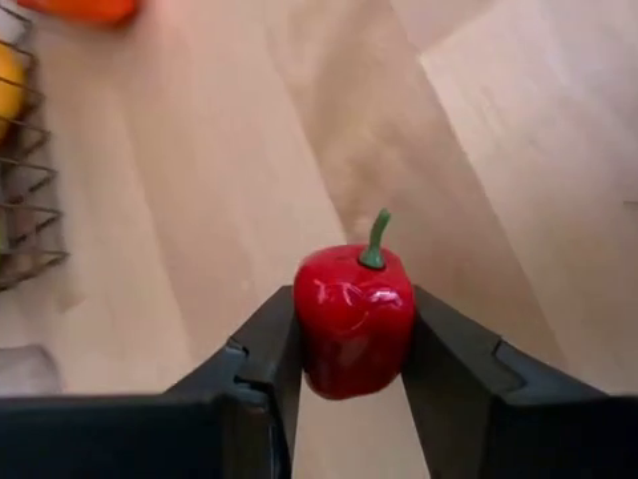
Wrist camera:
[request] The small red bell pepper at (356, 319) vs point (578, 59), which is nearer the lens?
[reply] Pretty sure it's the small red bell pepper at (356, 319).
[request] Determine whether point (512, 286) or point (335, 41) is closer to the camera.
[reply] Looks like point (512, 286).
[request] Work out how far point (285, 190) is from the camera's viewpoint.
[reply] Its depth is about 0.168 m.
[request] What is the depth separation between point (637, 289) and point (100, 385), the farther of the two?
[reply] About 0.113 m.
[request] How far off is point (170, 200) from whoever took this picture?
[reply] Roughly 0.201 m from the viewpoint.
